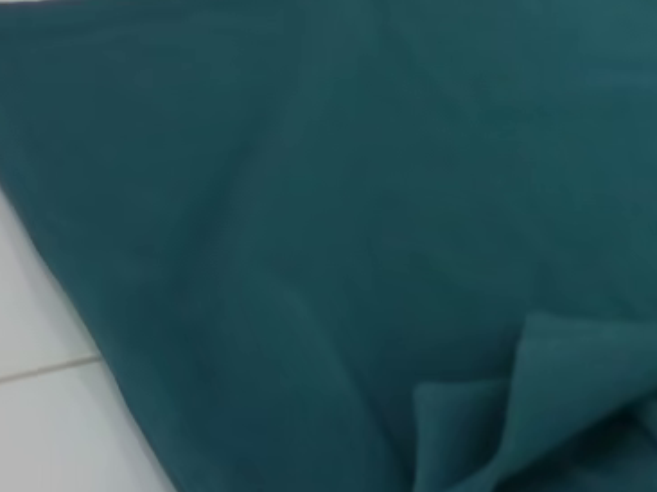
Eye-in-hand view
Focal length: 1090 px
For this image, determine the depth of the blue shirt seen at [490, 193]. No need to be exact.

15 in

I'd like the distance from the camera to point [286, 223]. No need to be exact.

14 in

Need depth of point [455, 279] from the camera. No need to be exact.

13 in

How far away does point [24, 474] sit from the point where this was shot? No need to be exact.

11 in

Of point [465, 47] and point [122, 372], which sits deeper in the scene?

Point [465, 47]

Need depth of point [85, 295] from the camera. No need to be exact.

13 in

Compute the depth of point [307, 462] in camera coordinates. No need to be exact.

11 in

